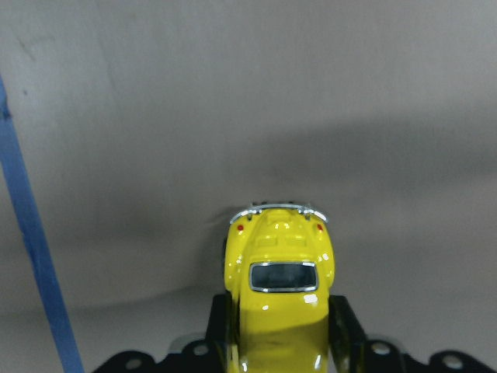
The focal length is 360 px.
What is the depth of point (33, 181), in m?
0.157
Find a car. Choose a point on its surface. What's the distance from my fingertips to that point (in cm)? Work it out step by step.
Where the fingertips would meet: pixel (278, 316), depth: about 16.0 cm
Car: pixel (278, 254), depth: about 13.8 cm
Forward = object depth - fingertip depth = 13.8 - 16.0 = -2.2 cm
Right of the fingertips: about -0.2 cm
Down from the fingertips: about -3.2 cm
Straight-line distance = sqrt(forward^2 + right^2 + down^2) = sqrt((-2.2)^2 + (-0.2)^2 + (-3.2)^2) = 3.9 cm
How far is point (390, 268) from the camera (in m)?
0.174
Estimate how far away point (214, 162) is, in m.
0.159
